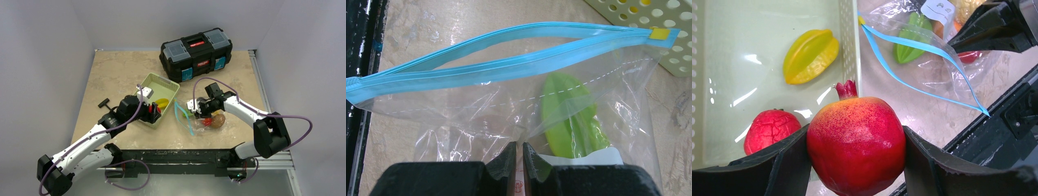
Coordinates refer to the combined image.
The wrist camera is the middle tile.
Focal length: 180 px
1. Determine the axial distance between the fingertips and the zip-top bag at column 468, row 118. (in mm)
46 mm
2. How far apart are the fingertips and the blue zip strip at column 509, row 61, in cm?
8.0 cm
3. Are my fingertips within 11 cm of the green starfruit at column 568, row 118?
yes
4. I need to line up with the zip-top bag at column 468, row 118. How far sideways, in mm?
55 mm to the left
